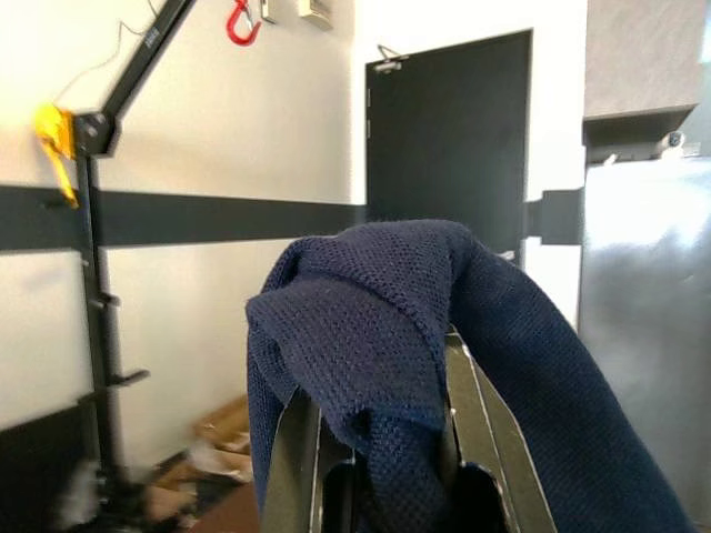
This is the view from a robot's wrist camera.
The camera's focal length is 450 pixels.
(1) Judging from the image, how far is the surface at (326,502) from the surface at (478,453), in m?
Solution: 0.022 m
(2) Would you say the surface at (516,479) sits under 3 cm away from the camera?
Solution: no
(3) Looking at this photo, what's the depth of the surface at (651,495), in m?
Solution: 0.094 m
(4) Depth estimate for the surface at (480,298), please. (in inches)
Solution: 4.4 in
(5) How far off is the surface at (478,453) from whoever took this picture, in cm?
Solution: 6.3 cm
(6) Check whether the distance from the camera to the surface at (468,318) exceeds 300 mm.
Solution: no
